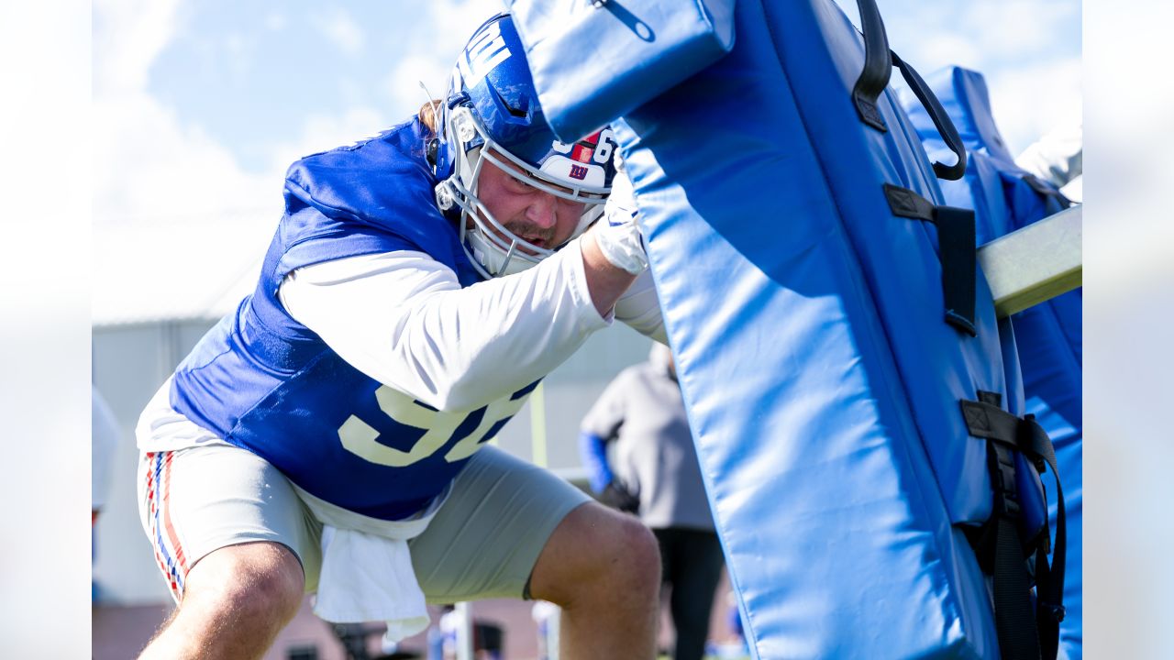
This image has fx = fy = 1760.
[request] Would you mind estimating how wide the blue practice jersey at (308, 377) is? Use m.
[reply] 0.563 m
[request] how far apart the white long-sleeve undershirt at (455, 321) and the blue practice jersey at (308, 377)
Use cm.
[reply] 52.5 cm
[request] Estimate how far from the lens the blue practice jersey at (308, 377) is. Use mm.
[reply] 2746 mm
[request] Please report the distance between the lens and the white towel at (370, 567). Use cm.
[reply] 288.4 cm
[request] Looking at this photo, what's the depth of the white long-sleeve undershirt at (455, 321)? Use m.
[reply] 2.299 m
